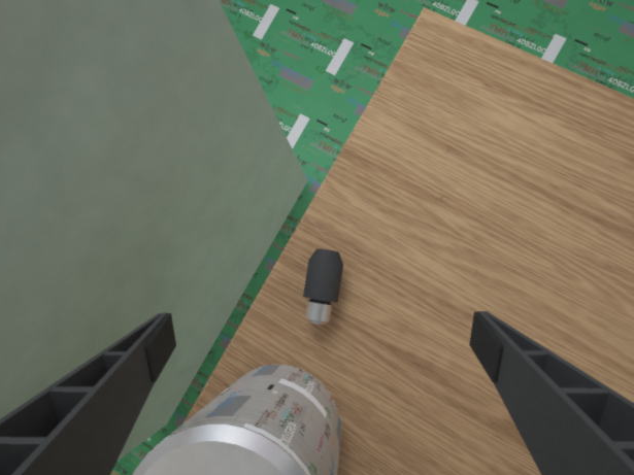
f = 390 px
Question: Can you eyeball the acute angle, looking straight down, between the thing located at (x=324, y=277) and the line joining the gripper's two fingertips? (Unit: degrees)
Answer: 81

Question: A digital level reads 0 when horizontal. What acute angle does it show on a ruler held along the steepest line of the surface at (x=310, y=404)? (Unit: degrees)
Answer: 90

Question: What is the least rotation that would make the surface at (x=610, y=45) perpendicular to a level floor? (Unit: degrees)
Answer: 90

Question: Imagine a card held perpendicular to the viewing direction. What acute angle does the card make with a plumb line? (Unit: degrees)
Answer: 81

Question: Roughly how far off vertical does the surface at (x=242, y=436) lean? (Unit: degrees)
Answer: 45

